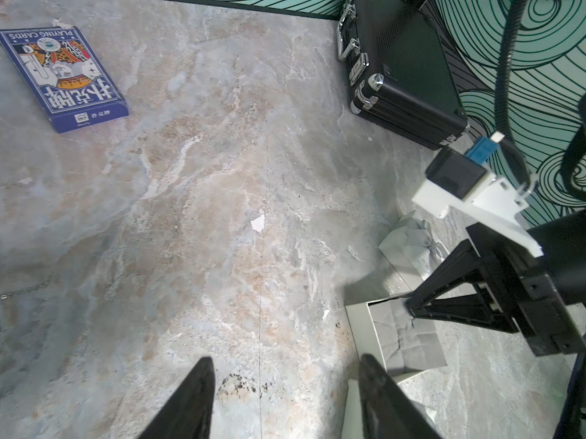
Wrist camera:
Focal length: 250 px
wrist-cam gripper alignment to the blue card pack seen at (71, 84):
18.7 cm left, 9.2 cm up.
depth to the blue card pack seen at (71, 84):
21.5 cm.
